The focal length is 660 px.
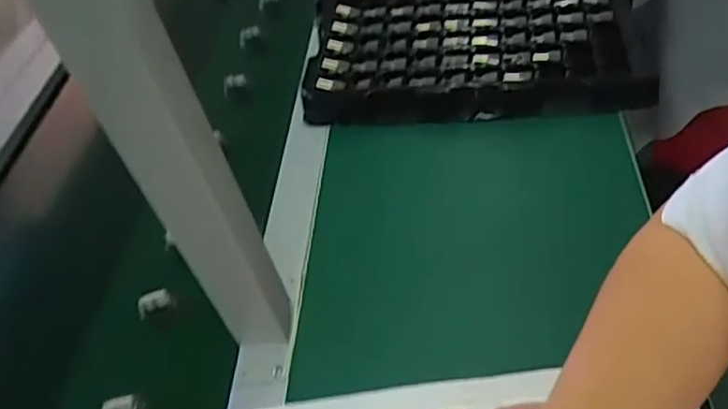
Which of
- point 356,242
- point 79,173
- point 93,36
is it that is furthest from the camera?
point 356,242

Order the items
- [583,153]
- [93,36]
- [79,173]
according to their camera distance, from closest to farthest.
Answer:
[93,36], [79,173], [583,153]

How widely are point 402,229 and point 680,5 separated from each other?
0.432m

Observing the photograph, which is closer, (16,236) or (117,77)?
(117,77)

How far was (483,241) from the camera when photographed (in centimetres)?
72.1

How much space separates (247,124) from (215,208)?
42.4 centimetres

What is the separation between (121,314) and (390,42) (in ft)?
1.294

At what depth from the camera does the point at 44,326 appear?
598 millimetres

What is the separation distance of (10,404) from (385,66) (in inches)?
18.08

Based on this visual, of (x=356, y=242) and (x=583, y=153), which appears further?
(x=356, y=242)

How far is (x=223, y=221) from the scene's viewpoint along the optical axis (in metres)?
0.423

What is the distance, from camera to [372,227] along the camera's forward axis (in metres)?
0.723

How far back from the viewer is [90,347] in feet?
1.958

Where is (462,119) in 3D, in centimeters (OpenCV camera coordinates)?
(10.3, -8.6, 67.1)

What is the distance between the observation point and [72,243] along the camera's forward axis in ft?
1.896

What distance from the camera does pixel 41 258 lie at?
58.6 centimetres

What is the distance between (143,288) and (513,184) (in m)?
0.361

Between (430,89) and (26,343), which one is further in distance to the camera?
(430,89)

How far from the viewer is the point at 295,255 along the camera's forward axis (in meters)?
0.749

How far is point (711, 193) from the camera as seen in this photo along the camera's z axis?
0.339m

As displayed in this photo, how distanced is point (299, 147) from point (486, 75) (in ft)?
0.693

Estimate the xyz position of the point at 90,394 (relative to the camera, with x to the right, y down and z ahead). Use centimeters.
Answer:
(-22.7, 16.4, 59.9)

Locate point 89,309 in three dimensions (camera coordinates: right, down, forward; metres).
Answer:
(-0.222, 0.089, 0.592)
